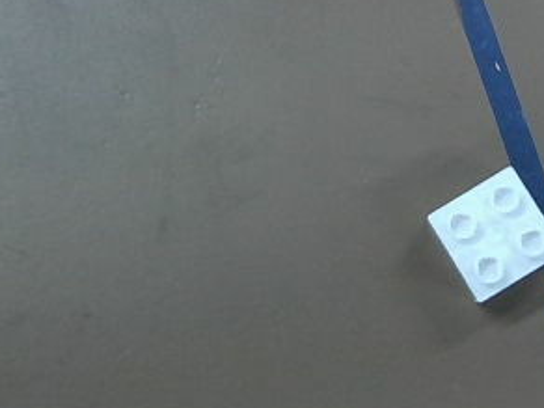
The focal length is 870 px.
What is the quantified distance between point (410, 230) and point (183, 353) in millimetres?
86

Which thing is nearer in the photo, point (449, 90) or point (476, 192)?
point (476, 192)

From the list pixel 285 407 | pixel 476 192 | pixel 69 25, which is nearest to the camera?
pixel 476 192

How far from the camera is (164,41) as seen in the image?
30.9cm

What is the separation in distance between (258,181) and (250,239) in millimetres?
20

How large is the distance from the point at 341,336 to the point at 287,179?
56 mm

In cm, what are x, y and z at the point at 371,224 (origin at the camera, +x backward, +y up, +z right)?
(-29.4, -0.7, 3.4)

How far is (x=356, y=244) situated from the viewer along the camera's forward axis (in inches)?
11.56

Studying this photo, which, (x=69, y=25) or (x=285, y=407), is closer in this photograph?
(x=285, y=407)

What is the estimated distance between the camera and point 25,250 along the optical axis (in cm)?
30.6

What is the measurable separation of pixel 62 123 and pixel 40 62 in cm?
2.4

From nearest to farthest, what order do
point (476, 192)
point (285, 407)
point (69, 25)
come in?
point (476, 192) → point (285, 407) → point (69, 25)

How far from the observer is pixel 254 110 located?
30.3 cm

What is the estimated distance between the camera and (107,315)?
30.0 centimetres

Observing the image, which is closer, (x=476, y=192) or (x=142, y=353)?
(x=476, y=192)

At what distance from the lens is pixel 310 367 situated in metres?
0.29

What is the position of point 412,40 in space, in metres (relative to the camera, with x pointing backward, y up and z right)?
(-0.299, 0.058, 0.049)

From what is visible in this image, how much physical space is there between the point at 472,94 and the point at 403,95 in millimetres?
24

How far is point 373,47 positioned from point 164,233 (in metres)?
0.10

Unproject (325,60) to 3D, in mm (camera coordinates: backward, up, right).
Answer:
(-302, 50, 19)

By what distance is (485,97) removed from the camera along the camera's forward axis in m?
0.29

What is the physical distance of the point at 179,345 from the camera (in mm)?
297

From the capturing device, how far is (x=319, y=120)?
30.0 cm
